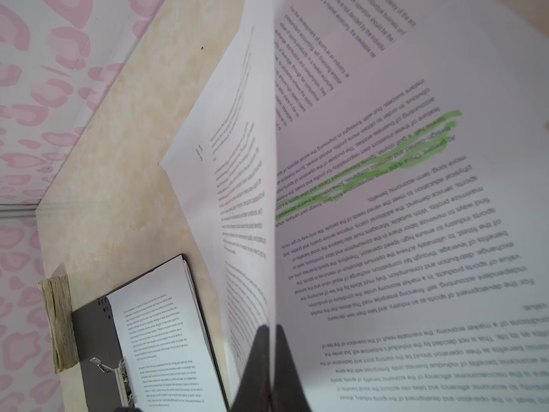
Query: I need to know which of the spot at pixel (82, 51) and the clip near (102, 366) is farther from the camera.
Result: clip near (102, 366)
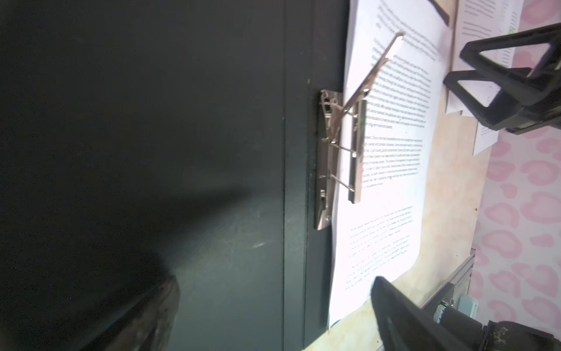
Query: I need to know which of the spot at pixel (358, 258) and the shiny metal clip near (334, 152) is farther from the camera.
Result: spot at pixel (358, 258)
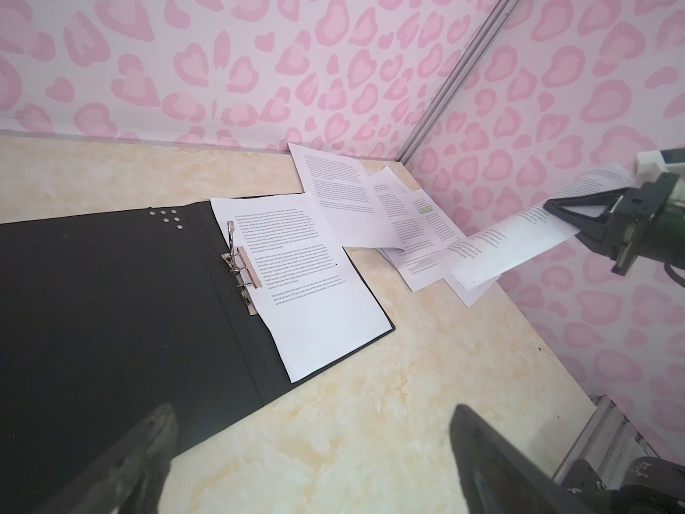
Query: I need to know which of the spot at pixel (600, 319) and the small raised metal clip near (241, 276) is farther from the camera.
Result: spot at pixel (600, 319)
